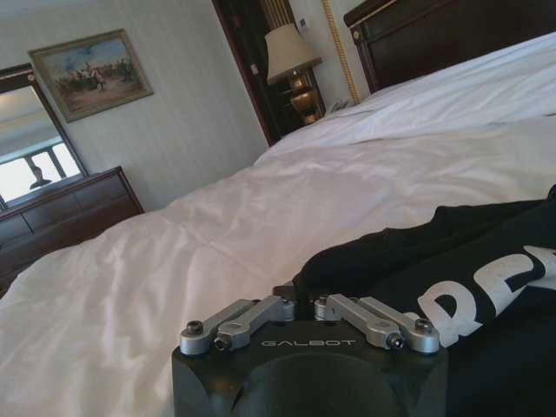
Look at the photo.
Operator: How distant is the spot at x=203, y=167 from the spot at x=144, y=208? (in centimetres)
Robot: 70.3cm
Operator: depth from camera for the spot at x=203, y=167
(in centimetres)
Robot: 348.1cm
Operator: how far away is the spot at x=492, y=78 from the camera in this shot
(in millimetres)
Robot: 743mm
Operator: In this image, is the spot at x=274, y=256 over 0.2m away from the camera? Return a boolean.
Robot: true
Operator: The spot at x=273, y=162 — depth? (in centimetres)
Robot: 128.2cm
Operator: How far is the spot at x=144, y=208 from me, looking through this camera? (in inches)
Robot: 127.5in
